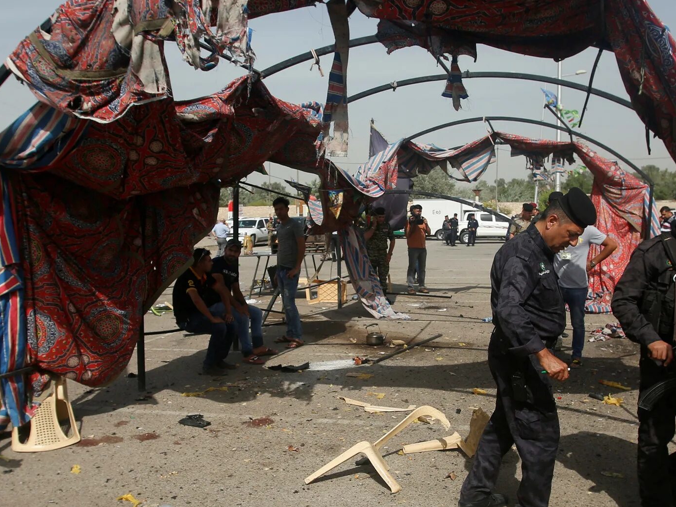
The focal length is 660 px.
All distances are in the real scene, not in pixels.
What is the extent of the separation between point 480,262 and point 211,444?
67.6 ft

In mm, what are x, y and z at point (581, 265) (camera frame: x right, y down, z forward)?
(2931, 168, 7954)

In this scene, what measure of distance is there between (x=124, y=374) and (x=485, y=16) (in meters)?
5.54

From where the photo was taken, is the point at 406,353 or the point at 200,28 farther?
the point at 406,353

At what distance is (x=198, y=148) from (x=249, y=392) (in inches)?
104

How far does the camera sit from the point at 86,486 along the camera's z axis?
4613mm

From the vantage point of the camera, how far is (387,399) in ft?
22.1

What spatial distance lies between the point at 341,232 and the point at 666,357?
8719 millimetres

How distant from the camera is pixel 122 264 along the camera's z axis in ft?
21.5

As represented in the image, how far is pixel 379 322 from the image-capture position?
11.5 metres

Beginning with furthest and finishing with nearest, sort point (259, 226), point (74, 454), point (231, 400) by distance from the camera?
point (259, 226), point (231, 400), point (74, 454)

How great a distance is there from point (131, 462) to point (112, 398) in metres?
2.01

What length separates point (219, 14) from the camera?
162 inches

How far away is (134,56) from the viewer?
4.20m

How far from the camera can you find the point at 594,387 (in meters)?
7.05

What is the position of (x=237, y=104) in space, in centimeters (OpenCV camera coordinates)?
(-93, -134, 621)

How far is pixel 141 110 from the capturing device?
5263 mm

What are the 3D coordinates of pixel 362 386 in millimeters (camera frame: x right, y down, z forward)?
(267, 1498, 7253)

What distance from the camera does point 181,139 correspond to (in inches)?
236

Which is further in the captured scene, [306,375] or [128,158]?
[306,375]

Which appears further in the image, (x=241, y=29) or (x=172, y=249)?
(x=172, y=249)

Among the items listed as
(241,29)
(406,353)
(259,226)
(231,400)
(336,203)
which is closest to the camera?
(241,29)

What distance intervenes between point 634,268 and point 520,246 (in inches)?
30.0
